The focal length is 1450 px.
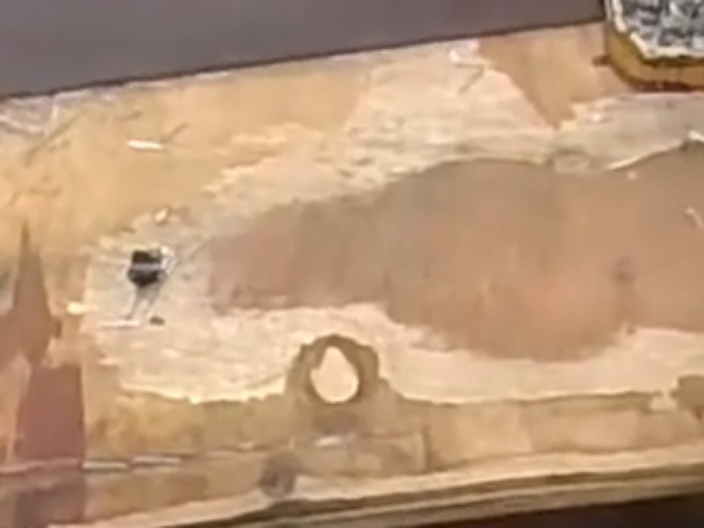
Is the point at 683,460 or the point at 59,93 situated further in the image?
the point at 59,93

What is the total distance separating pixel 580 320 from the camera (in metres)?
0.434

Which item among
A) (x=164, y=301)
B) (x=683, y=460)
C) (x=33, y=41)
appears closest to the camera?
(x=683, y=460)

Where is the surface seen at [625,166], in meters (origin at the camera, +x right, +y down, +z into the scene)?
(0.088, -0.031, 0.460)

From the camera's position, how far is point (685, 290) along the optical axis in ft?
1.430

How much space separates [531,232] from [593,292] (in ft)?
0.094

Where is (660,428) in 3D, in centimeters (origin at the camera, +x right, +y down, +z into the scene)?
(8.7, 4.6, 40.9)

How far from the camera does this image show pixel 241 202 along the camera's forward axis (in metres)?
0.462

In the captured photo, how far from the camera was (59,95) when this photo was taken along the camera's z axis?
0.493 m

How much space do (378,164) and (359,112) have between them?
2.2cm

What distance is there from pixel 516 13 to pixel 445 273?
10.7 cm

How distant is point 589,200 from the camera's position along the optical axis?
1.497 feet

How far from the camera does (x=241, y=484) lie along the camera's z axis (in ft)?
1.340

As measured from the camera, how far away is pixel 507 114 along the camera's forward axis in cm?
47.4

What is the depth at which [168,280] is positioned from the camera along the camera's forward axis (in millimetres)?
449

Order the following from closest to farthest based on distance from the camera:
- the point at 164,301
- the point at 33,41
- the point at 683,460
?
the point at 683,460 < the point at 164,301 < the point at 33,41

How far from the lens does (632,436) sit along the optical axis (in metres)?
0.408

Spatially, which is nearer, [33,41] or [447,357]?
[447,357]

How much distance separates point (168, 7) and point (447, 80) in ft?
0.324

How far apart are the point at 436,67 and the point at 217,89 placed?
7.5 centimetres

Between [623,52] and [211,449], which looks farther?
[623,52]

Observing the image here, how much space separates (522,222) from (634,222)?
0.035m

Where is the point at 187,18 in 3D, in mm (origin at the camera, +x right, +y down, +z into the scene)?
(-56, -84, 495)
